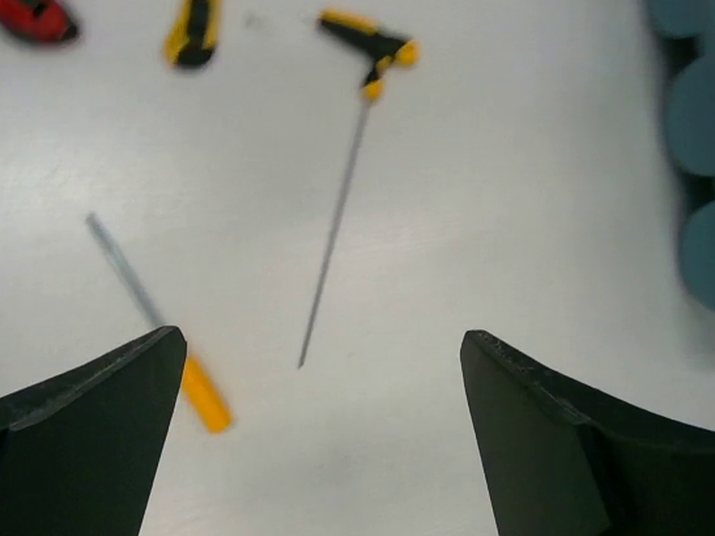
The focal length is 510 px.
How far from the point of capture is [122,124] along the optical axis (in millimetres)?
325

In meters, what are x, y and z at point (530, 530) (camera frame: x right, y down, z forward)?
(0.034, 0.051, 0.099)

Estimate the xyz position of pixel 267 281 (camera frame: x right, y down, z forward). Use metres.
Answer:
(-0.062, 0.010, 0.350)

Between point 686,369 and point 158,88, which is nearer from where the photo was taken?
point 158,88

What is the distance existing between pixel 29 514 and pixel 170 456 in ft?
0.886

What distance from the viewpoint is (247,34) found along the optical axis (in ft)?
1.169

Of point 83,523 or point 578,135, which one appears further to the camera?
point 578,135

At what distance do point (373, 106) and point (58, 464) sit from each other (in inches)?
13.55

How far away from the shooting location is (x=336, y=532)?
1.162 feet

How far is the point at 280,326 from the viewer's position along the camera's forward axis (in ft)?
1.151

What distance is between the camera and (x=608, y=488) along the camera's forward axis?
71 mm

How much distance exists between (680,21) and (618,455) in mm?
501

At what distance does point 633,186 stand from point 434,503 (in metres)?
0.324

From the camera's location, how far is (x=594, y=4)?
1.514ft

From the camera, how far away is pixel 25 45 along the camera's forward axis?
309 millimetres

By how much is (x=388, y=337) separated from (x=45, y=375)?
22.7cm

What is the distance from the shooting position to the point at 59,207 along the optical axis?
310 millimetres

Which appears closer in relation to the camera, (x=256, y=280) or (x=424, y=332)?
(x=256, y=280)

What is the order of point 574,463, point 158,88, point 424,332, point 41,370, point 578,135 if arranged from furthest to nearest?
point 578,135 → point 424,332 → point 158,88 → point 41,370 → point 574,463

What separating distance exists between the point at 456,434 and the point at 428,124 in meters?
0.239

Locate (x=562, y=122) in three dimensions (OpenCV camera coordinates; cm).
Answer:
(17.5, -12.4, 44.2)

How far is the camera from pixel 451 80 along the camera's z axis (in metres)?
0.408

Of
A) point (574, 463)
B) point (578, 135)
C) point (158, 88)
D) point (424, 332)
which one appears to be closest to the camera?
point (574, 463)
